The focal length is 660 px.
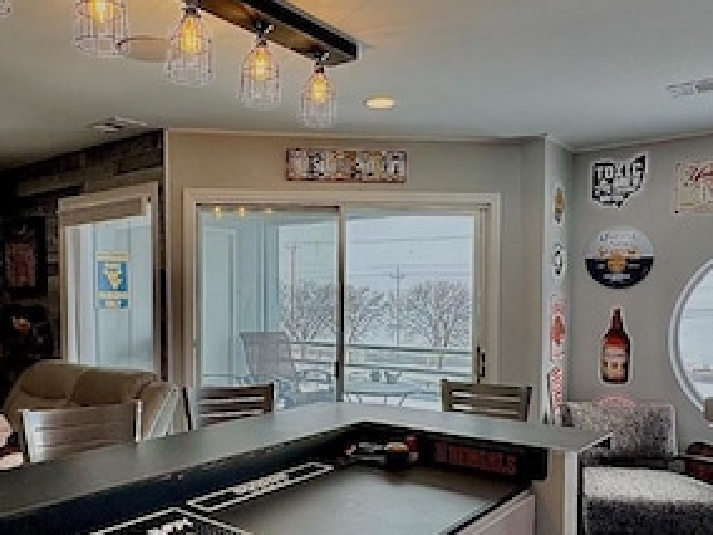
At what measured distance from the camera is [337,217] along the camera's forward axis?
4108mm

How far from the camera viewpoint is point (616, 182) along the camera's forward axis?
14.7ft

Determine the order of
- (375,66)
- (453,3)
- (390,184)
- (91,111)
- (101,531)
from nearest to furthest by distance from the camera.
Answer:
(101,531)
(453,3)
(375,66)
(91,111)
(390,184)

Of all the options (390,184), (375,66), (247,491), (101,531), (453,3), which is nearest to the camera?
(101,531)

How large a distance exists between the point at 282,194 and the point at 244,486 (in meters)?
2.41

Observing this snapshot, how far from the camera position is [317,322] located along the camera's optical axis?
13.7ft

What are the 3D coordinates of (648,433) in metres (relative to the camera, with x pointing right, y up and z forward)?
(1.68, -0.99, 3.99)

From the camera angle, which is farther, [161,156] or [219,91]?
[161,156]

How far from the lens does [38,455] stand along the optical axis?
226cm

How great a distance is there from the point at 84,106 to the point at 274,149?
111cm

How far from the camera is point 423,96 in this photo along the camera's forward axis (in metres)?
3.35

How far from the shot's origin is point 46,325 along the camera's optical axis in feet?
15.5

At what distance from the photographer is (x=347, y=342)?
13.6ft

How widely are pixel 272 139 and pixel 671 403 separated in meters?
2.90

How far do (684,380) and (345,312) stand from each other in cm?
209

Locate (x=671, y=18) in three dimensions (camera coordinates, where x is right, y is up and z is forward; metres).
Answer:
(1.05, 0.83, 2.48)

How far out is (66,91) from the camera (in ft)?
10.3

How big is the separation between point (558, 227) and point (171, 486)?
3337mm

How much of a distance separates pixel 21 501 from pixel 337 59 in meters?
1.80

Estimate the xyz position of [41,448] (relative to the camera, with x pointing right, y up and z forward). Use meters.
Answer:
(-1.17, -0.67, 2.27)

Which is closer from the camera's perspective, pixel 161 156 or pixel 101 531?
pixel 101 531

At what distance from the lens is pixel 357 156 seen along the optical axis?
4.11 m

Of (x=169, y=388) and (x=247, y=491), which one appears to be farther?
(x=169, y=388)
